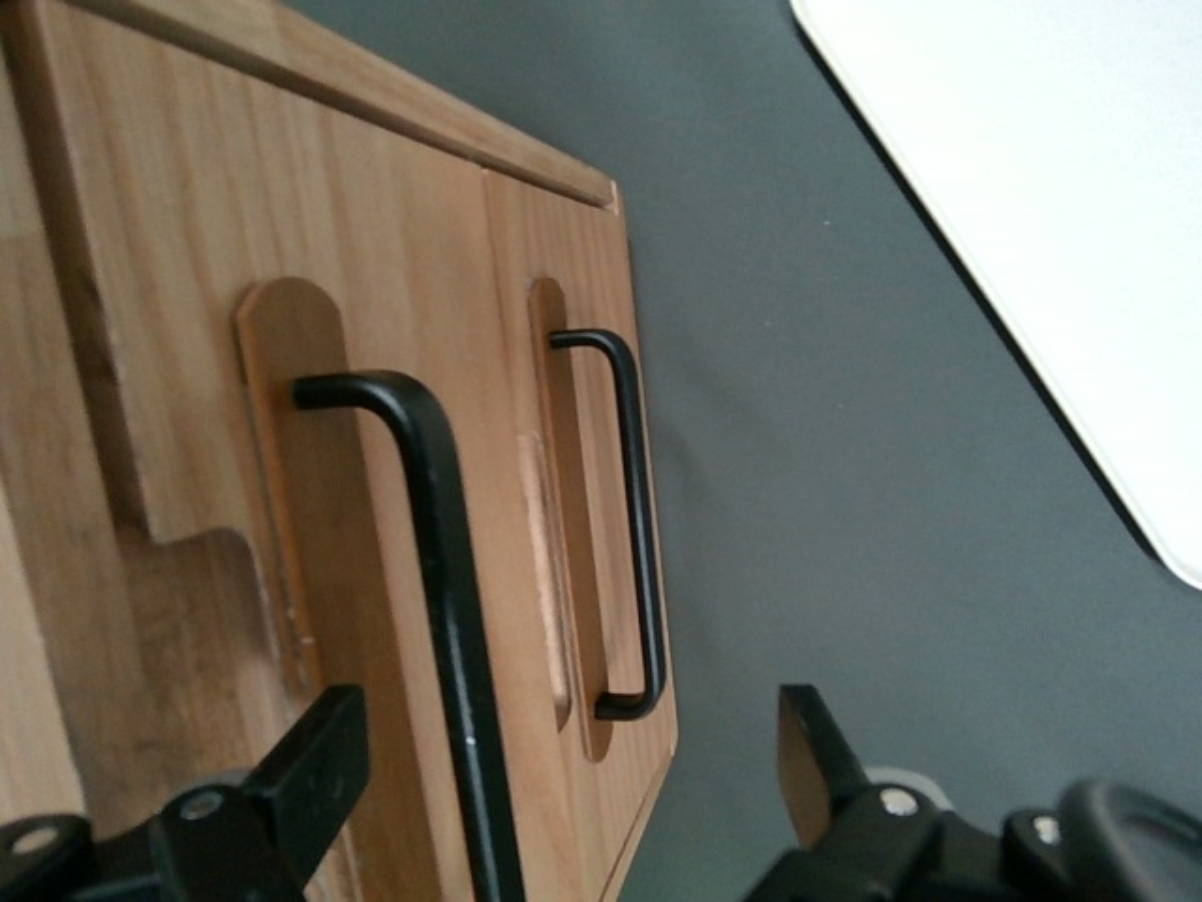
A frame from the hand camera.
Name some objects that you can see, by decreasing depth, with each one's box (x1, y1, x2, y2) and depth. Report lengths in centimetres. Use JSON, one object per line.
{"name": "white table", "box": [793, 0, 1202, 588], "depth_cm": 33.0}
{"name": "wooden cabinet", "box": [0, 0, 676, 902], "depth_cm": 13.6}

